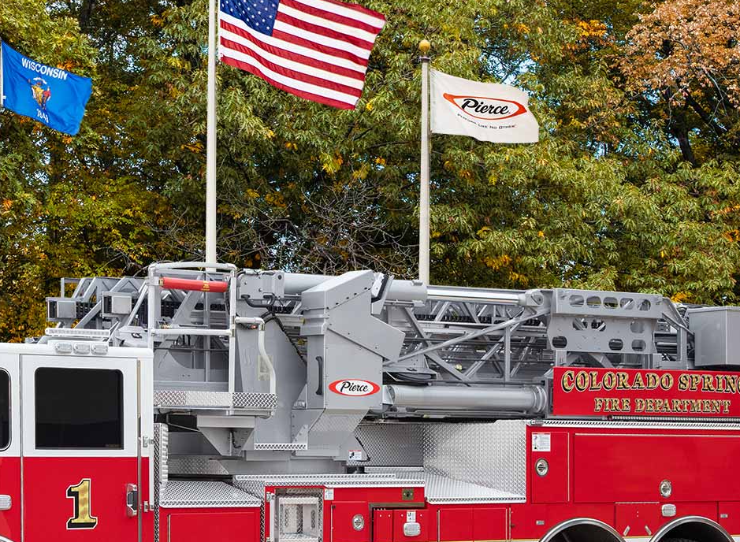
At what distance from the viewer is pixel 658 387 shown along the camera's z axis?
49.9 feet

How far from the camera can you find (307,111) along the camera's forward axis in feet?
94.4

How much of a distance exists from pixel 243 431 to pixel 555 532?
282 cm

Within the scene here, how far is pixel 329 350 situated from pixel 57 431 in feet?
8.87

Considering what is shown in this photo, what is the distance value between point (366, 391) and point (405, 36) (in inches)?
634

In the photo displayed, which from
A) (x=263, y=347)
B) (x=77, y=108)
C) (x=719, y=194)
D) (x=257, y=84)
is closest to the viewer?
(x=263, y=347)

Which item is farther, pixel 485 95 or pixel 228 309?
pixel 485 95

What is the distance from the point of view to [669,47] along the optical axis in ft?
130

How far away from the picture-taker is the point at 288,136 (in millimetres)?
28586

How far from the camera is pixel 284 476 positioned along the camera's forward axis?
13222 millimetres

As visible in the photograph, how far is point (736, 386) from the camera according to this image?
15762mm

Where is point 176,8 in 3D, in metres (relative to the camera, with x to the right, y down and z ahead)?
(-3.52, -4.79, 30.72)

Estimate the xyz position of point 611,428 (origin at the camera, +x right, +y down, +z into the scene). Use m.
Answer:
(2.03, 1.34, 14.73)

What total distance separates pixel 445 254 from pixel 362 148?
9.34 feet

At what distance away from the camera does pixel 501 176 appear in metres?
29.7

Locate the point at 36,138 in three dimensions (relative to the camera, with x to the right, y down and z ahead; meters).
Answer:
(-5.98, -2.39, 30.11)

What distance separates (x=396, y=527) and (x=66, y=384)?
308 centimetres

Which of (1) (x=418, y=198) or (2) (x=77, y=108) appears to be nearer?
(2) (x=77, y=108)

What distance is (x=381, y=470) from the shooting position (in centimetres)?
1403

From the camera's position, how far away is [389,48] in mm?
29281

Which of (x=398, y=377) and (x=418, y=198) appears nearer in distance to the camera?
(x=398, y=377)

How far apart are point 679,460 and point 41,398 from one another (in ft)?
20.3

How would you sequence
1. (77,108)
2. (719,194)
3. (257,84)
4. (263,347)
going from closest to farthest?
(263,347) → (77,108) → (257,84) → (719,194)
